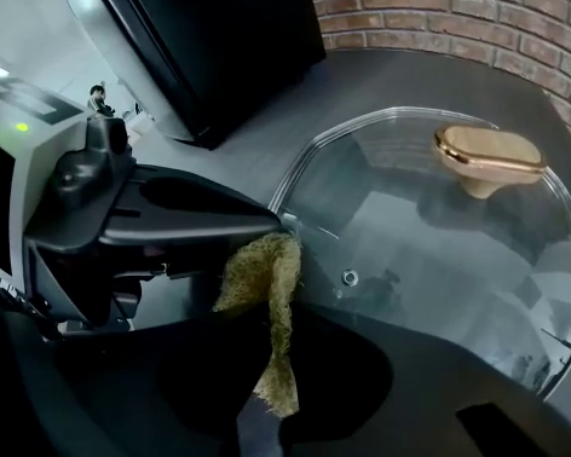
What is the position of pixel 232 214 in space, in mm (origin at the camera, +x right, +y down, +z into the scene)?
(-27, -7, 93)

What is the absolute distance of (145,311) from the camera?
0.536 feet

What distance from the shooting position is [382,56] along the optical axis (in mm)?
264

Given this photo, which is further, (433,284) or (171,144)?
(171,144)

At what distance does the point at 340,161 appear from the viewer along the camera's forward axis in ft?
0.550

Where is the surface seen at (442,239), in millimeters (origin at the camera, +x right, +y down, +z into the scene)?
(107, 10, 103)

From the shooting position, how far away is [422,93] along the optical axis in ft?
0.572

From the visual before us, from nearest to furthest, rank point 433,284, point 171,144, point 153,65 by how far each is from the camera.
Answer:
point 433,284 → point 153,65 → point 171,144

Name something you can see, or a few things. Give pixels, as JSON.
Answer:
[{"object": "round clear glass pot lid", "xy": [466, 258]}]

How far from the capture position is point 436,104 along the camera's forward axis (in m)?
0.157

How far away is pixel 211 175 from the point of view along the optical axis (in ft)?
0.791

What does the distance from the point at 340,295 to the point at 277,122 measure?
9.77 inches

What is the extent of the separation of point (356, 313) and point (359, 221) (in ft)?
0.213

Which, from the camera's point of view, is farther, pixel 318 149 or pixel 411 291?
pixel 318 149

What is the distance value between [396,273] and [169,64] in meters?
0.337

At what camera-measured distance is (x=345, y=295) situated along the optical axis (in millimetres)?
114

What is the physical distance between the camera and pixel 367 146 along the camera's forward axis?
0.164m

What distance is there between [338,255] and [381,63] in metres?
0.388
